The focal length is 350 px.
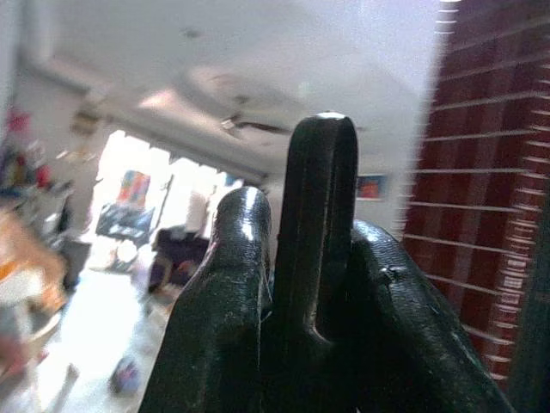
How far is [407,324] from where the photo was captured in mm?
56

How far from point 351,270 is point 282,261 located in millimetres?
14

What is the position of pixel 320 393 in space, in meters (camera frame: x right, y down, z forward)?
(0.008, 0.035, 0.065)

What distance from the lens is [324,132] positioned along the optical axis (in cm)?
7.5

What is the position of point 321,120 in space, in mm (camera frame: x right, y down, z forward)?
(10, -19, 78)

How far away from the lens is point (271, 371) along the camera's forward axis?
0.225 feet

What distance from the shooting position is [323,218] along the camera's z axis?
2.80 inches

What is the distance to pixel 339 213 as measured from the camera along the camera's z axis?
0.237 feet

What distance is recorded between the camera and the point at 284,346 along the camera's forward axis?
0.222 ft

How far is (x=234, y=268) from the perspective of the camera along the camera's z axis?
63 millimetres

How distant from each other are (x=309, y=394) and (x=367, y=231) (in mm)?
35

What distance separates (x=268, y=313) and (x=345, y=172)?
3.3 centimetres

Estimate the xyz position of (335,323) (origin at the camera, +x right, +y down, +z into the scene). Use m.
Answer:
(0.011, 0.023, 0.069)

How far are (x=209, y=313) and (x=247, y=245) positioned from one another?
1.7cm

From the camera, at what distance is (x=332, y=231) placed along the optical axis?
0.234 feet

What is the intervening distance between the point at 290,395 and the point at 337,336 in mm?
14

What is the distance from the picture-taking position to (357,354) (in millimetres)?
67
